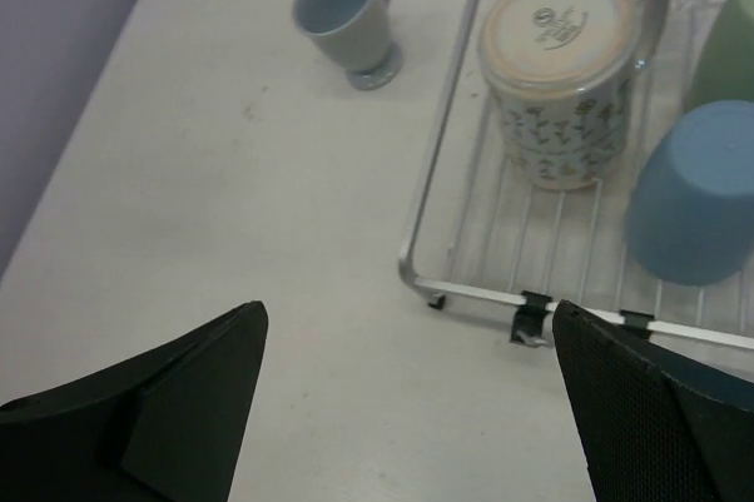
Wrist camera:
Query: With only the camera's flash as light, would the pale green cup receive less flash light than the mug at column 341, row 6?
Result: no
Query: For the mug to have a smaller x coordinate than the pale green cup, which way must the x-axis increase across the image: right or left?
Result: right
Query: Would a small leftward shift of the gripper, as seen by the wrist camera, take it toward or away from the mug?
Result: toward
Query: If this photo were flipped vertically, which side would the pale green cup be on, right or left?
Result: right
